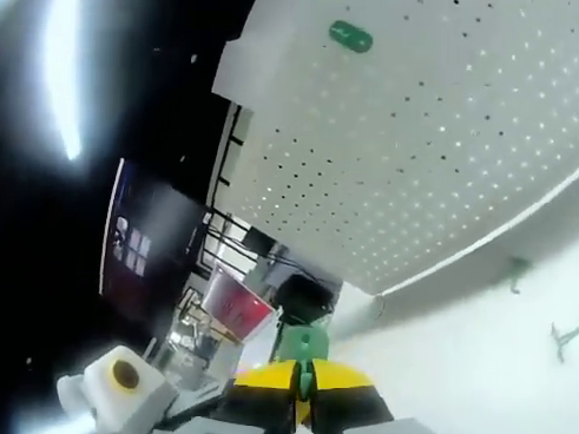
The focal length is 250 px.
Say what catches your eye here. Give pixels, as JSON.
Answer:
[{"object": "metal hook", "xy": [567, 335]}]

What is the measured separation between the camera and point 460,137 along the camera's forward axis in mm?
221

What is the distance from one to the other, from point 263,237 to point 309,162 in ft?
9.007

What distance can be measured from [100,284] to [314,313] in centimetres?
228.4

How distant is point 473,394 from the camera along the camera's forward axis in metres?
0.164

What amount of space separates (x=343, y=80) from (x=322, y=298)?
263.5cm

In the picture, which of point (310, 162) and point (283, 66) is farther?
point (310, 162)

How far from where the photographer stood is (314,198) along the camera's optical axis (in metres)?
0.374

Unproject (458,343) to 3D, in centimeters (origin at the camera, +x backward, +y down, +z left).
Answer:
(-23.6, 15.8, -21.8)

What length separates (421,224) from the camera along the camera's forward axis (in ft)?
1.063

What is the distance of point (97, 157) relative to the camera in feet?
6.199

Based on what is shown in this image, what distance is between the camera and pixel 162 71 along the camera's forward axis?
1.944 metres

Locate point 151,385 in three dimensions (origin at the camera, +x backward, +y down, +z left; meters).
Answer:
(-0.133, 0.121, 0.106)

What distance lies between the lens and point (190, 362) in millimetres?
4313

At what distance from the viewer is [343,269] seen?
0.467 meters

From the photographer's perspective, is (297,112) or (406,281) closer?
(297,112)

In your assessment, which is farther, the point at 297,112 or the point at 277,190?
the point at 277,190

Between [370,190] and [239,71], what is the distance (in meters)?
2.938
